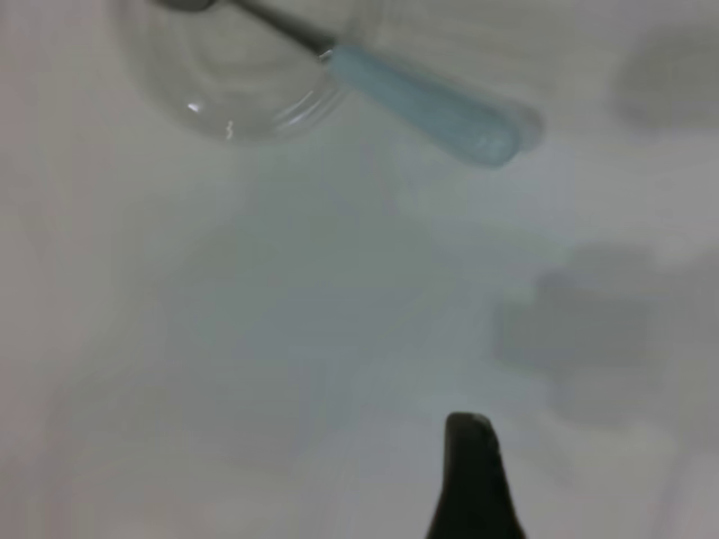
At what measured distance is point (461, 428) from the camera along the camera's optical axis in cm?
11.7

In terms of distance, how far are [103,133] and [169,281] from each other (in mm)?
58

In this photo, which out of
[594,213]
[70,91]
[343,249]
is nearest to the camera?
[594,213]

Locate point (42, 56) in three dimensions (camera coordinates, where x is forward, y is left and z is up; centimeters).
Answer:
(24.8, 11.2, 7.9)

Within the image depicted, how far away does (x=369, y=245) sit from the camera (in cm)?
22.2

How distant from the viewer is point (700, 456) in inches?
7.86

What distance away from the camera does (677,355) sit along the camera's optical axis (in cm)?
19.8

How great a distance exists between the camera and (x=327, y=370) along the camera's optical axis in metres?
0.235

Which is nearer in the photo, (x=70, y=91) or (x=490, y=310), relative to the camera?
(x=490, y=310)

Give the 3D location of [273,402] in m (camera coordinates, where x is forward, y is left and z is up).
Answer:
(0.244, 0.029, -0.045)

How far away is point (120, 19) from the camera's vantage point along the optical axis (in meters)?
0.236

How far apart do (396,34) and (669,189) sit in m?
0.091

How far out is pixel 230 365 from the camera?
0.811 ft

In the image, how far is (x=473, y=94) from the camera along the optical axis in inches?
8.05

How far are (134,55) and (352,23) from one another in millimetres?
79

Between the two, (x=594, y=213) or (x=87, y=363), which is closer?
(x=594, y=213)

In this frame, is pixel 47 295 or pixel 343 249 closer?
pixel 343 249

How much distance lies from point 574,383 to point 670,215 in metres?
0.056

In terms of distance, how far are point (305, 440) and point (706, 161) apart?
155 mm

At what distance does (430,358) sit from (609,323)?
0.182ft

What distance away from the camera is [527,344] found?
0.211 m

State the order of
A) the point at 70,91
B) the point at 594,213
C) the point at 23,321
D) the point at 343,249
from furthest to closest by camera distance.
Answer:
the point at 23,321 > the point at 70,91 > the point at 343,249 > the point at 594,213

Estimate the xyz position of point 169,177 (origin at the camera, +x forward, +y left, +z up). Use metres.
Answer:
(0.241, 0.065, 0.035)
